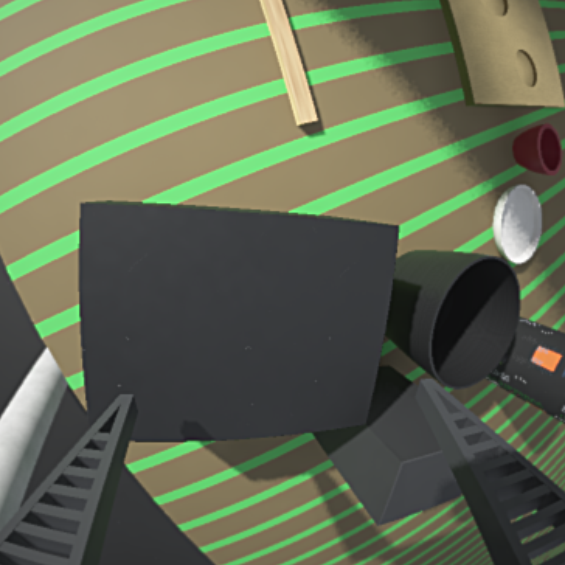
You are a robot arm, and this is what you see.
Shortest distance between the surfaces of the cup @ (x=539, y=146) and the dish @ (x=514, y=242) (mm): 15
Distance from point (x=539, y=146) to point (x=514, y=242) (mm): 93
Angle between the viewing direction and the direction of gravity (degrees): 23
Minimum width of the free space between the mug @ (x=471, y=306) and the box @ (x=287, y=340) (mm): 38
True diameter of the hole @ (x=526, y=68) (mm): 38
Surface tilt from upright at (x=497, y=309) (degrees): 4
